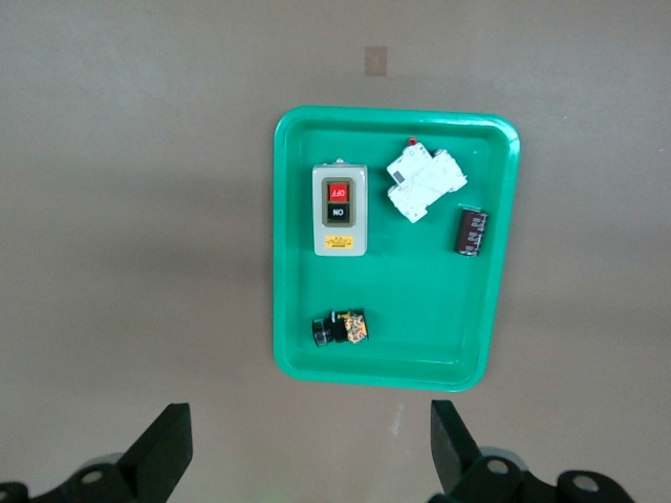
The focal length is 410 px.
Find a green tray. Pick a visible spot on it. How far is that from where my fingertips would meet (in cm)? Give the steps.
Where the fingertips would meet: pixel (313, 409), depth ≈ 16.4 cm
Green tray: pixel (427, 298), depth ≈ 50.7 cm
Ahead = object depth - fingertip depth = 50.7 - 16.4 = 34.3 cm
Right of the fingertips ≈ 12.1 cm
Down from the fingertips ≈ -1.0 cm
Total distance = √(ahead² + right² + down²) = √(34.3² + 12.1² + (-1.0)²) = 36.4 cm
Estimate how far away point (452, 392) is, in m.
0.54
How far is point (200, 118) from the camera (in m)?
0.47
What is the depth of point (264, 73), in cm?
44.9
